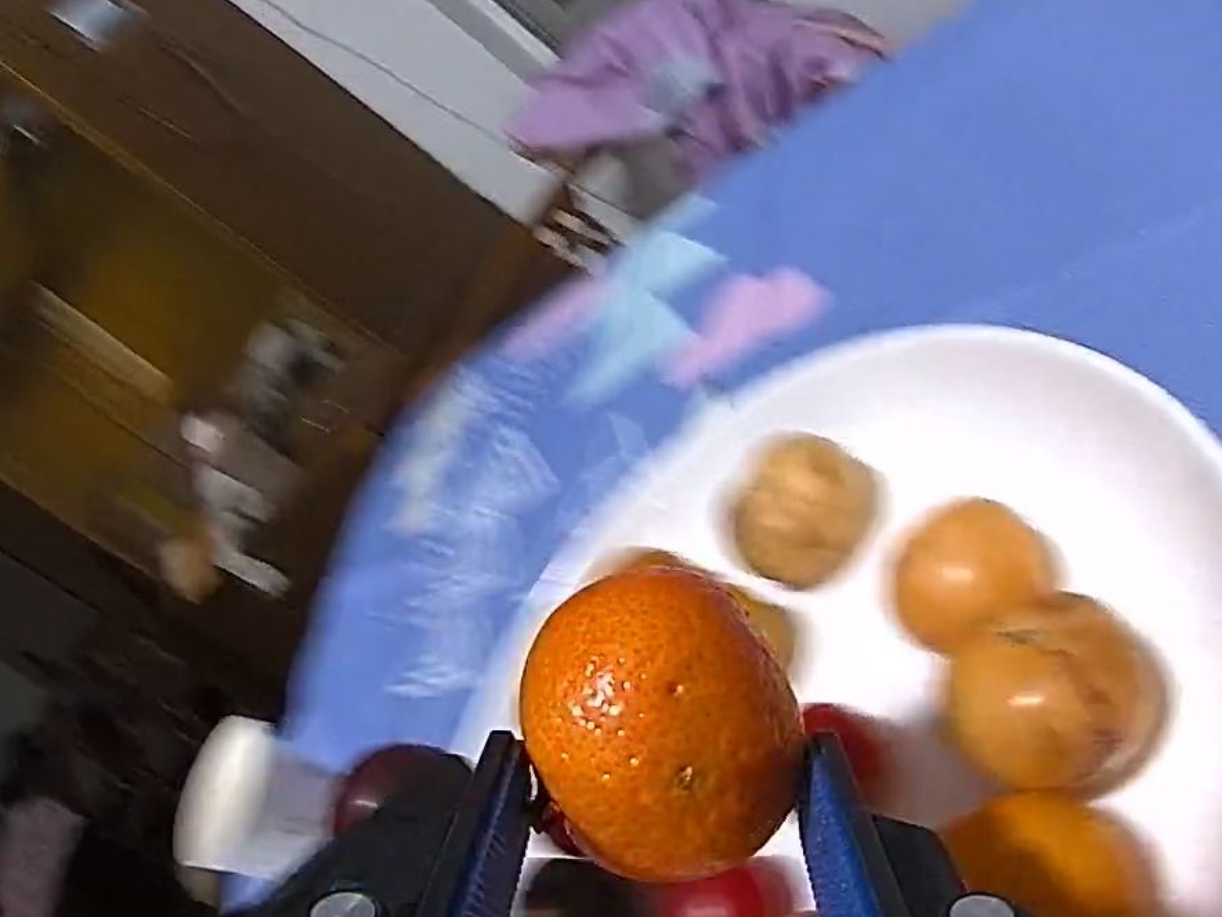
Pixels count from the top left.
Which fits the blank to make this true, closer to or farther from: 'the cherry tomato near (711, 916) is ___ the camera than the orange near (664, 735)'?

farther from

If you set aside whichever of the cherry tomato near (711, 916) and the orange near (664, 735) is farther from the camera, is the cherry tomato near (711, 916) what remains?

no

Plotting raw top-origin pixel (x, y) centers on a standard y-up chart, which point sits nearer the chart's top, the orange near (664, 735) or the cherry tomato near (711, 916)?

the cherry tomato

